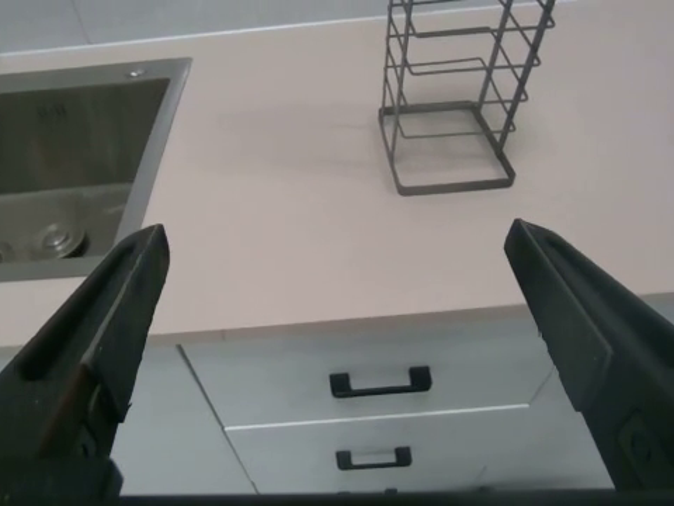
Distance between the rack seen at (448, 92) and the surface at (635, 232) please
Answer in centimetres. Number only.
30.1
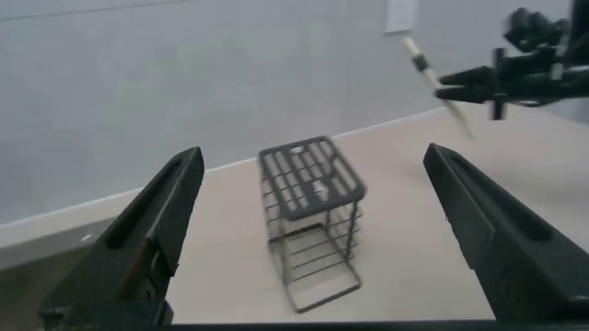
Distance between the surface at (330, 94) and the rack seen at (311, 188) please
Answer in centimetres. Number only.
53.2
